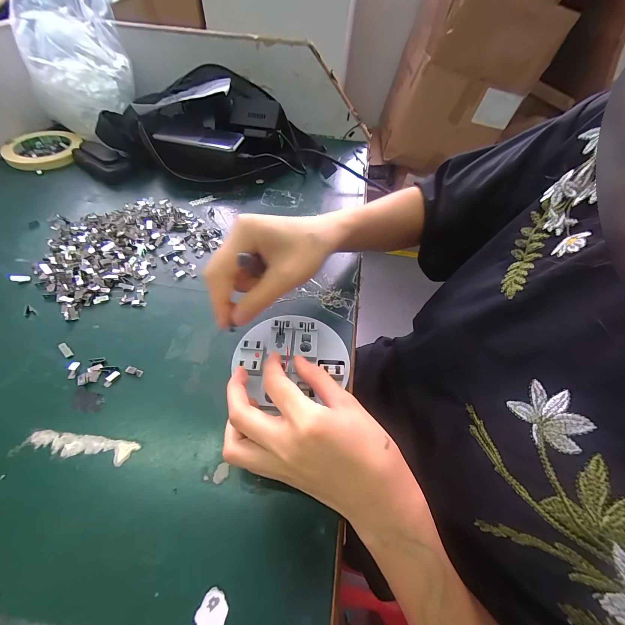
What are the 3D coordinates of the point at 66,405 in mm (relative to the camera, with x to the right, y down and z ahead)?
(-203, 77, 239)

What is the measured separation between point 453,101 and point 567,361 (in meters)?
1.32

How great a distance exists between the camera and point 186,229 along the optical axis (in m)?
0.38

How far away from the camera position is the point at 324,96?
0.53m

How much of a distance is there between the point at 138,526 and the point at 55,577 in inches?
1.86

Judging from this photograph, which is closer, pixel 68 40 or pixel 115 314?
pixel 115 314

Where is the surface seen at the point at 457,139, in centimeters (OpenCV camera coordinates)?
(60.5, -71.9, 120.2)

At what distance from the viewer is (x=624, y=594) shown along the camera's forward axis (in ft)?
0.41

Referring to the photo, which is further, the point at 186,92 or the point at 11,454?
the point at 186,92

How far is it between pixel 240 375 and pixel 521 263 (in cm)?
22.7

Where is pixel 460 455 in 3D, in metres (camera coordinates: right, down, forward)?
(0.113, 0.109, 0.220)

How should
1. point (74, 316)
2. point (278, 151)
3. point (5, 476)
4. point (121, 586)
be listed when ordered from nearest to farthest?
point (121, 586), point (5, 476), point (74, 316), point (278, 151)

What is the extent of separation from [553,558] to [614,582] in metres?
0.03

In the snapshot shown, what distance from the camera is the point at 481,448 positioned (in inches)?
7.91

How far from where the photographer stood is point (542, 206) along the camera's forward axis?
0.21 metres

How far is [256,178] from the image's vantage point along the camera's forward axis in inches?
17.55

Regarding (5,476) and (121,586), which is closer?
(121,586)

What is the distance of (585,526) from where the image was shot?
0.456ft

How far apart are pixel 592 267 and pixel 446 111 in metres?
1.29

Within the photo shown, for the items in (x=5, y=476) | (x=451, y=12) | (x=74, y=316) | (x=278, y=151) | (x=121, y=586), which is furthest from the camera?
(x=451, y=12)

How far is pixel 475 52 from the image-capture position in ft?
3.34

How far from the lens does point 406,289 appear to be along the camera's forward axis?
4.985 feet

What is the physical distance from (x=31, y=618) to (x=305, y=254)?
27.7cm
